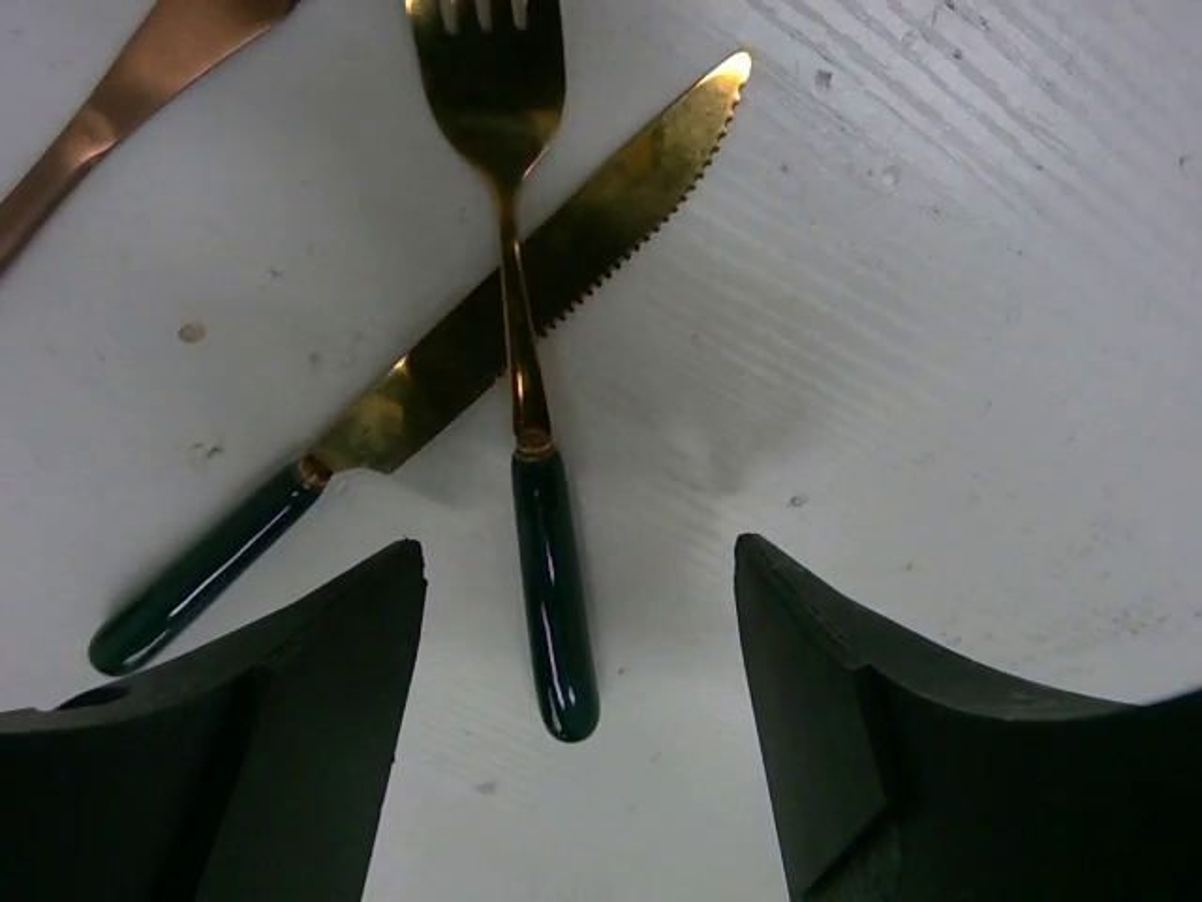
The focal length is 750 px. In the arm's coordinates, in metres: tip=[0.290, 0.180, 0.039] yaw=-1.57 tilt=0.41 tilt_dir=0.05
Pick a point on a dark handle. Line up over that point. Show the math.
Dark handle: pixel (560, 656)
Going straight down, the gripper lands at: (581, 518)
Error right in the picture ~ -0.006 m
Error up in the picture ~ -0.033 m
Picture right, in the arm's axes = (cos(yaw), sin(yaw)) = (cos(-1.57), sin(-1.57)) = (0.001, -1.000)
Picture up, in the arm's axes = (-sin(yaw), cos(yaw)) = (1.000, 0.001)
Move = error right * picture right + error up * picture up = -0.006 * (0.001, -1.000) + (-0.033) * (1.000, 0.001) = (-0.033, 0.006) m
Goal = tip + move = (0.290, 0.180) + (-0.033, 0.006) = (0.257, 0.186) m
Distance to move = sqrt((-0.033)**2 + 0.006**2) = 0.034 m
Lined up before the move (within 0.02 m)? 0.034 >= 0.02, so no
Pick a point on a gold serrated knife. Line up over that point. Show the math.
Gold serrated knife: pixel (641, 186)
Going straight down, the gripper lands at: (581, 518)
Error right in the picture ~ 0.012 m
Error up in the picture ~ 0.068 m
Picture right, in the arm's axes = (cos(yaw), sin(yaw)) = (cos(-1.57), sin(-1.57)) = (0.001, -1.000)
Picture up, in the arm's axes = (-sin(yaw), cos(yaw)) = (1.000, 0.001)
Move = error right * picture right + error up * picture up = 0.012 * (0.001, -1.000) + 0.068 * (1.000, 0.001) = (0.068, -0.012) m
Goal = tip + move = (0.290, 0.180) + (0.068, -0.012) = (0.358, 0.168) m
Distance to move = sqrt(0.068**2 + (-0.012)**2) = 0.069 m
Lined up before the move (within 0.02 m)? 0.069 >= 0.02, so no
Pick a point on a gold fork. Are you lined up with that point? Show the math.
Gold fork: pixel (494, 79)
Going straight down, the gripper lands at: (581, 518)
Error right in the picture ~ -0.012 m
Error up in the picture ~ 0.085 m
Picture right, in the arm's axes = (cos(yaw), sin(yaw)) = (cos(-1.57), sin(-1.57)) = (0.001, -1.000)
Picture up, in the arm's axes = (-sin(yaw), cos(yaw)) = (1.000, 0.001)
Move = error right * picture right + error up * picture up = -0.012 * (0.001, -1.000) + 0.085 * (1.000, 0.001) = (0.085, 0.012) m
Goal = tip + move = (0.290, 0.180) + (0.085, 0.012) = (0.375, 0.192) m
Distance to move = sqrt(0.085**2 + 0.012**2) = 0.086 m
Lined up (within 0.02 m)? 0.086 >= 0.02, so no
